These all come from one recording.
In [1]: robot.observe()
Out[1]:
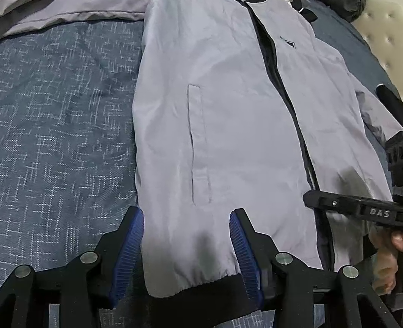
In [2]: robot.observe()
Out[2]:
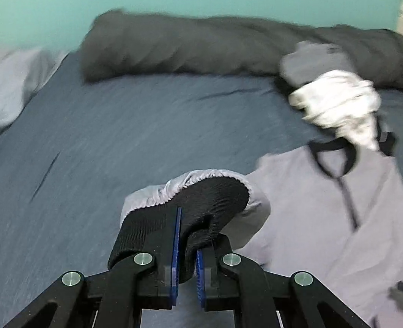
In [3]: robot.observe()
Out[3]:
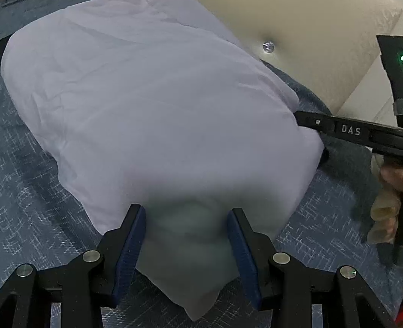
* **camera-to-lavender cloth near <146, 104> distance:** 14.3 cm.
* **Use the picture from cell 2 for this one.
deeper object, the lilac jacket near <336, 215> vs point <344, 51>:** Point <344, 51>.
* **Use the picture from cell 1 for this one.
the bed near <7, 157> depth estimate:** 14.4 cm.
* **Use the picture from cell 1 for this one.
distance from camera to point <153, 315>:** 14.7 cm.
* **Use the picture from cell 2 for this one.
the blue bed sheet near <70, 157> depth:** 57.1 cm.
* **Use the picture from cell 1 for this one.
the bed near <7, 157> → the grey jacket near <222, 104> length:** 23.3 cm.
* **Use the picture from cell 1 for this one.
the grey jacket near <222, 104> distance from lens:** 26.8 cm.
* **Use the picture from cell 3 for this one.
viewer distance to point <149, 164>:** 12.9 cm.
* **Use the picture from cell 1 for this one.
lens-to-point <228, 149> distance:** 24.0 cm.
